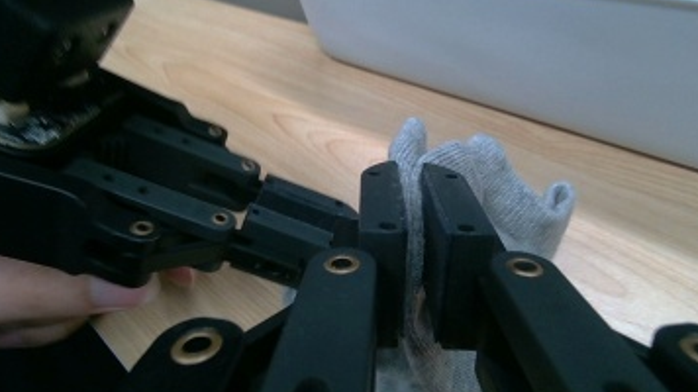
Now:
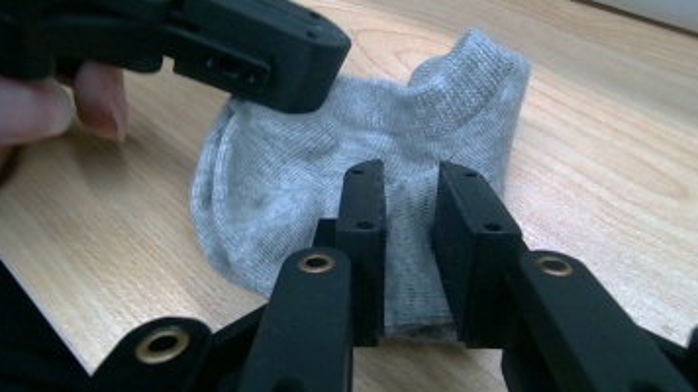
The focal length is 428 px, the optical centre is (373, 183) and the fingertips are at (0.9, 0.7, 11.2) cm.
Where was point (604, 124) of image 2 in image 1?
[565, 236]
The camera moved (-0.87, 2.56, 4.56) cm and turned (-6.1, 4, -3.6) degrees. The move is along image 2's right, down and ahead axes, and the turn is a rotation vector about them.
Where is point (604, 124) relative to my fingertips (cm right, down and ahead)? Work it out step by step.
Same point in image 1: (565, 236)
Lens distortion: small
Corrected for the turn = (565, 236) rotated by (6.1, -4, 3.6) degrees = (527, 200)
Parallax in x = 527 − 604 = -77 px
Pixels from centre = 527 − 373 = 154 px
Depth = (focal length × move right − pixels from centre × move ahead) ÷ parallax = (428 × (-0.87) − 154 × 4.56) ÷ (-77) = (-372.36 − 702.24) ÷ (-77) = -1074.6 ÷ (-77) = 14.0 cm
Right of the camera = (x − centre x) × depth ÷ focal length = (604 − 373) × 14.0 ÷ 428 = 7.6 cm
Down from the camera = (y − centre y) × depth ÷ focal length = (124 − 183) × 14.0 ÷ 428 = -1.9 cm
Offset = (right, down, depth) − fingertips = (7.6, -1.9, 14.0) − (0.9, 0.7, 11.2) = (6.7, -2.6, 2.8) cm
Would the fingertips close on that exact spot? no
